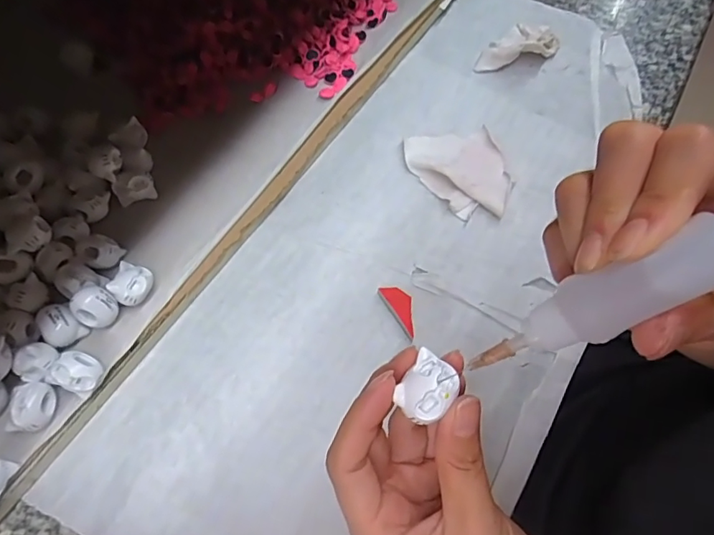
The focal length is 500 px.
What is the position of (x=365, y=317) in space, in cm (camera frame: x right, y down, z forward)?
(0.5, 3.3, 32.2)

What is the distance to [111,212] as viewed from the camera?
1.121 ft

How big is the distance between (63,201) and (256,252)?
13.0 centimetres

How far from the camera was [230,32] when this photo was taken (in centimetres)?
39.3

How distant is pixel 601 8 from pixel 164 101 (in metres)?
0.414

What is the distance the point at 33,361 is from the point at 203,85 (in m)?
0.229

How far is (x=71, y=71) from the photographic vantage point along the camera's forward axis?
1.297 ft

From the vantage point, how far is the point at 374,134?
384 mm

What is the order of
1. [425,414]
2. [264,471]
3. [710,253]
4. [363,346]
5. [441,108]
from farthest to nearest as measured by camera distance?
[441,108] > [363,346] > [264,471] > [425,414] > [710,253]

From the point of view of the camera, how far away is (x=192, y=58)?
387mm

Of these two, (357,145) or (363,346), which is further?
(357,145)

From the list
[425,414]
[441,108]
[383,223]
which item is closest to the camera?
[425,414]

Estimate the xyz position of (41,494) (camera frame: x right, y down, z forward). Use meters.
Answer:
(-0.177, 0.127, 0.282)

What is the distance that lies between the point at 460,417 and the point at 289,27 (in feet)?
1.111

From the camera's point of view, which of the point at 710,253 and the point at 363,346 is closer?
the point at 710,253

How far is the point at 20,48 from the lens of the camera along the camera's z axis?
0.401 metres

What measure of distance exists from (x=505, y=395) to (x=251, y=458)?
0.512 ft

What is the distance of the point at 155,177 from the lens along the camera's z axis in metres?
0.356

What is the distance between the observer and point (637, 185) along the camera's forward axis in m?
0.151

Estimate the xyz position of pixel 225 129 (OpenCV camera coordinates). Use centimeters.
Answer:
(-9.9, -10.4, 37.8)

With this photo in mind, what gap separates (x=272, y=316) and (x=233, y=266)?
47 millimetres

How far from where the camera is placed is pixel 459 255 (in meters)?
0.341

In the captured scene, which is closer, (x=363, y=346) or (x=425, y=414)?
(x=425, y=414)
